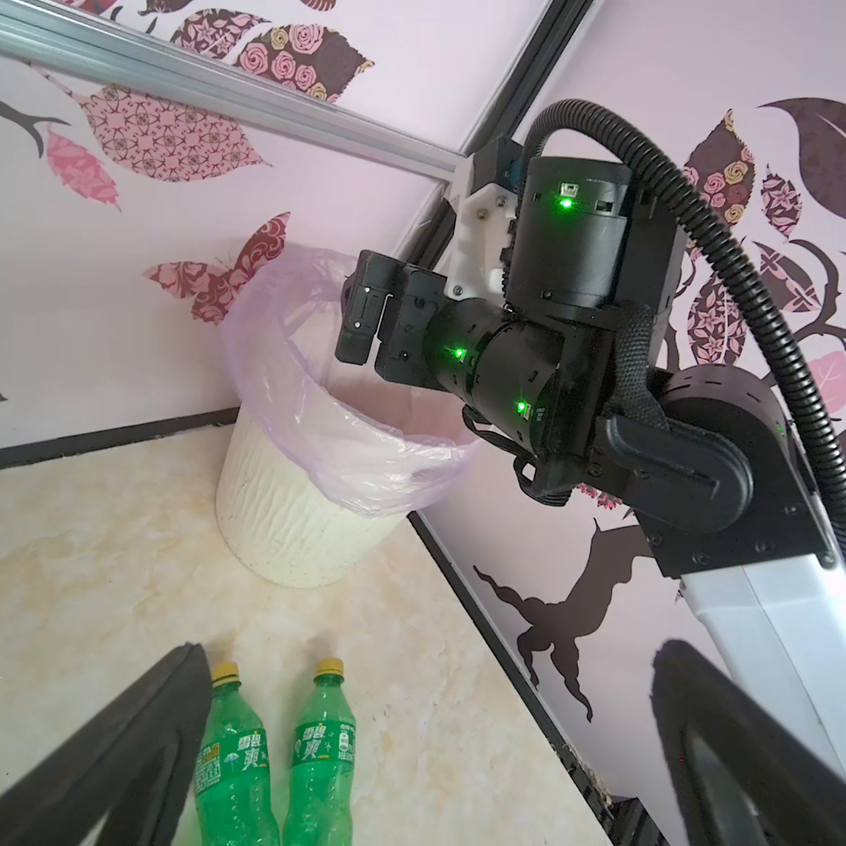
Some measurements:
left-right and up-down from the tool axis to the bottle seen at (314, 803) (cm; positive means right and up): -10, -40
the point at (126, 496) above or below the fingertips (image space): above
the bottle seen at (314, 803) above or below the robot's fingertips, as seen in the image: below
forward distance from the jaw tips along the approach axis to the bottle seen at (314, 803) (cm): 17
